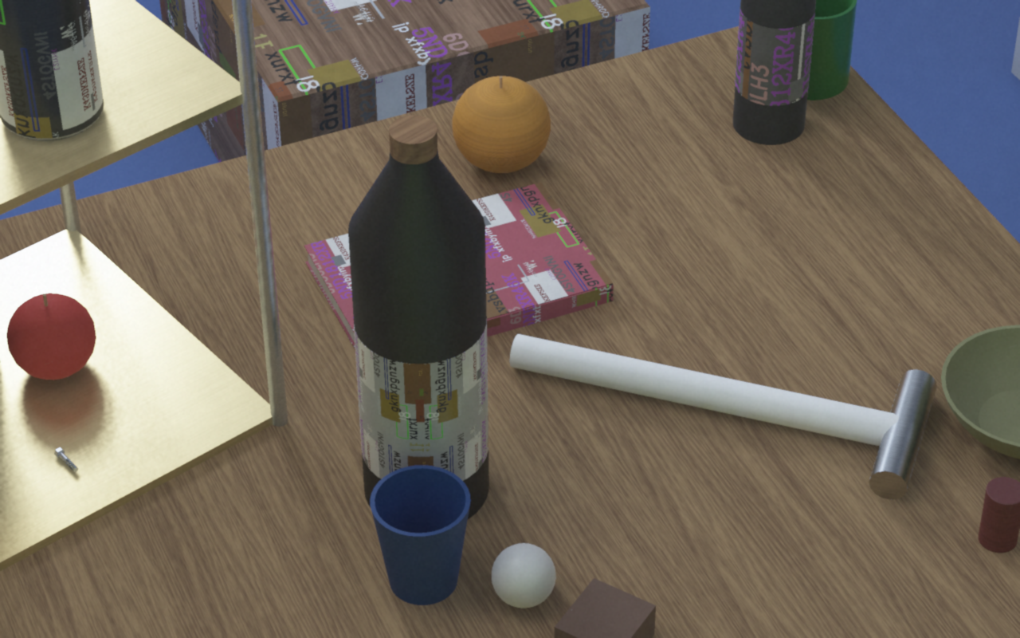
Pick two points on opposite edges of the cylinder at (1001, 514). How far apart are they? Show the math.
Actual size ≈ 5.3 cm
Endpoints: (995, 552), (1008, 477)
Size in pixels = √((1008 − 995)² + (552 − 477)²) = 76 px
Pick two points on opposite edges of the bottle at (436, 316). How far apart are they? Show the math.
Actual size ≈ 8.6 cm
Endpoints: (353, 319), (486, 315)
Size in pixels = √((486 − 353)² + (319 − 315)²) = 133 px
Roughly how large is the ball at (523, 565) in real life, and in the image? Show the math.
Actual size ≈ 4.2 cm
Endpoints: (523, 543), (523, 608)
Size in pixels = 608 − 543 = 65 px
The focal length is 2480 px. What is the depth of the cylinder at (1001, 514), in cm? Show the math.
Distance = focal length × actual size ÷ size in pixels = 2480 × 5.3 ÷ 76 = 172.9 cm
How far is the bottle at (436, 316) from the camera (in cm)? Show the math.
Distance = focal length × actual size ÷ size in pixels = 2480 × 8.6 ÷ 133 = 160.4 cm
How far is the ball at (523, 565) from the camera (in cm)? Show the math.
Distance = focal length × actual size ÷ size in pixels = 2480 × 4.2 ÷ 65 = 160.2 cm
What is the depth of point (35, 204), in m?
3.426
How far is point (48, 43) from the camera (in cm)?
150.9
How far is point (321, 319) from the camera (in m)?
1.877
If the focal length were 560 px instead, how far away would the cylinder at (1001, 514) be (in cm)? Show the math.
Distance = focal length × actual size ÷ size in pixels = 560 × 5.3 ÷ 76 = 39.1 cm
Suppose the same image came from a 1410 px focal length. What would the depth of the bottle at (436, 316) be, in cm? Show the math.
Distance = focal length × actual size ÷ size in pixels = 1410 × 8.6 ÷ 133 = 91.2 cm
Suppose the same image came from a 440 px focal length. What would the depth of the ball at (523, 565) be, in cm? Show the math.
Distance = focal length × actual size ÷ size in pixels = 440 × 4.2 ÷ 65 = 28.4 cm
